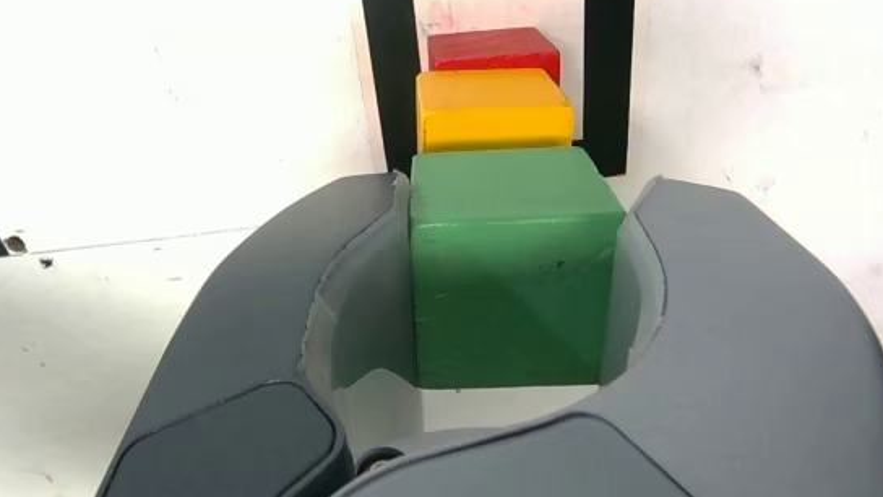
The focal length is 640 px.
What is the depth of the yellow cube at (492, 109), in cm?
16.1
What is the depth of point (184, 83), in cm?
23.9
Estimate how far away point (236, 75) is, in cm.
23.7
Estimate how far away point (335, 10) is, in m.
0.227
